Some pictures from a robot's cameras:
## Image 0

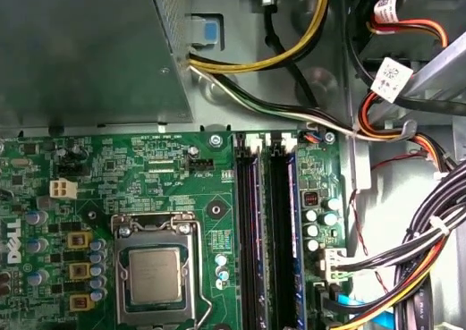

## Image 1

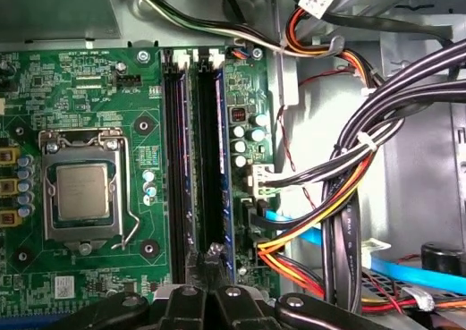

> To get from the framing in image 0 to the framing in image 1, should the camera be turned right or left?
right
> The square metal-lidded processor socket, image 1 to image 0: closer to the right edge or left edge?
right edge
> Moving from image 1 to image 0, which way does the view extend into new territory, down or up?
up
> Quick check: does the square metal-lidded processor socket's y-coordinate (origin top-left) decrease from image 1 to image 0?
no
